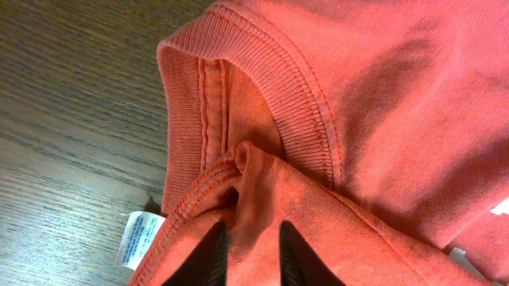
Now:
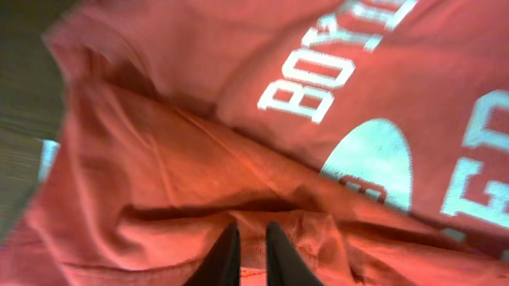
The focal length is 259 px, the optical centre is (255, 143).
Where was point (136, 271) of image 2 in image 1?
out of view
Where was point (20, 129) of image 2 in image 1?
[47, 146]
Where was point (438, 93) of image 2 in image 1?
out of view
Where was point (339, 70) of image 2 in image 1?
out of view
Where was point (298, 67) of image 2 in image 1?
out of view
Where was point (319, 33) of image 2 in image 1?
out of view
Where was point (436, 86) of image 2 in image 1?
out of view
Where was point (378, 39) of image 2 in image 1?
out of view
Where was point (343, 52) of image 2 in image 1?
out of view
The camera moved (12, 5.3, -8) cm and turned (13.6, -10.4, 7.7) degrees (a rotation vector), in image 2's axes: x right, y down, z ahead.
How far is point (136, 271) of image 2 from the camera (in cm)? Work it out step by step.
Same point in image 1: out of view, so can't triangulate
Depth by eye ≈ 16.6 cm
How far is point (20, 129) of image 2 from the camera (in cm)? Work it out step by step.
Same point in image 1: (47, 146)
Lens distortion: small
Corrected for the turn = (47, 146) rotated by (-13.6, 10.4, -7.7) degrees = (115, 228)
Parallax in y = 228 - 129 = 99 px
Pixels from centre = 228 - 143 = 85 px
Depth = (focal length × move down - pixels from centre × move ahead) / parallax = (259 × 5.3 - 85 × (-8)) / 99 = (1372.7 - (-680)) / 99 = 2052.7 / 99 = 20.7 cm
